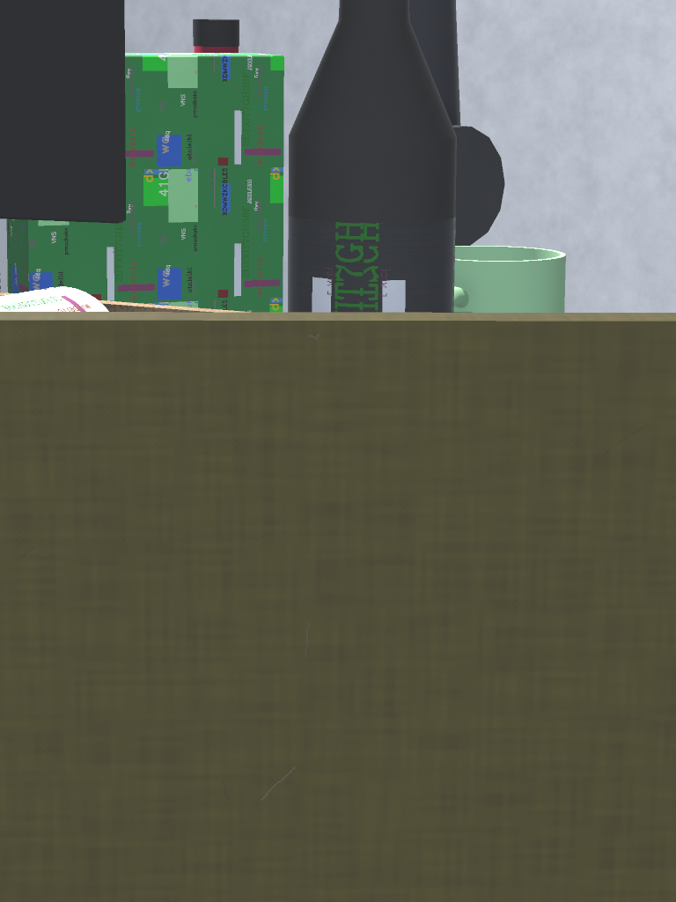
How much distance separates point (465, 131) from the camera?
5.028 ft

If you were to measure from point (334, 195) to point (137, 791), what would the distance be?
380mm

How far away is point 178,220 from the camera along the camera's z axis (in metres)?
1.50

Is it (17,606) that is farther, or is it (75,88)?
(75,88)

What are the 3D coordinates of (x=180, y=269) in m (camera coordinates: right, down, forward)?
(-0.096, -0.111, 1.503)

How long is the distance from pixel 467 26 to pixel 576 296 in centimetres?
61.7

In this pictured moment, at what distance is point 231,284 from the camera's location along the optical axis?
1.52 metres

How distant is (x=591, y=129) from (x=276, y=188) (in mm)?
3569

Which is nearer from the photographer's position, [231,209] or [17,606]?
[17,606]

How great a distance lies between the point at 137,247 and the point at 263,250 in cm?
8.0

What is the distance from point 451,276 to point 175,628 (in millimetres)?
380

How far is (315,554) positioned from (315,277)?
34.4 cm

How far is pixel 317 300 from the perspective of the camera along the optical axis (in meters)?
1.10

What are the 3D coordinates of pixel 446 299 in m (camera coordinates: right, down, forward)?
(0.049, -0.068, 1.114)

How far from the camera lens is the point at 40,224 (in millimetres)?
1468

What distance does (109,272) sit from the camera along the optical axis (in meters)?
1.49

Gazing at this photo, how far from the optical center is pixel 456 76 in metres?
1.54

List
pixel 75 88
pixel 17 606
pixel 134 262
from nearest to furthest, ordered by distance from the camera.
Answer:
pixel 17 606, pixel 75 88, pixel 134 262

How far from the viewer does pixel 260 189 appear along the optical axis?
1513mm

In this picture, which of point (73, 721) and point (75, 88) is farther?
point (75, 88)

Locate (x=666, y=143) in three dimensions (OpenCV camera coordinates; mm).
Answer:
(651, -609, 4895)

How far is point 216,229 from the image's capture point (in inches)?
59.34

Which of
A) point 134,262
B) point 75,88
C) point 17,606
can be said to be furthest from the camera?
point 134,262
